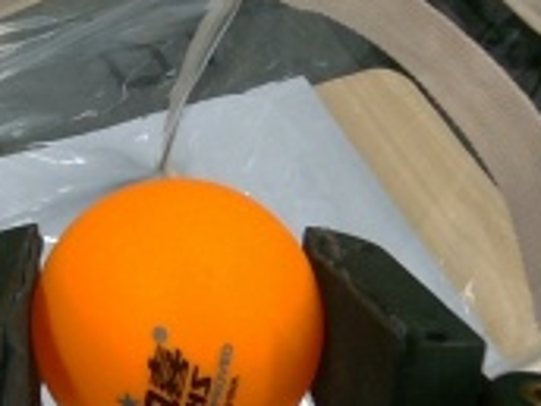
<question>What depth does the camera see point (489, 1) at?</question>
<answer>I'd estimate 25 centimeters.</answer>
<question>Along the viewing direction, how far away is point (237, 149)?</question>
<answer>43 centimeters.</answer>
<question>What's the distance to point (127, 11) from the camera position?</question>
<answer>Maybe 25 centimeters.</answer>
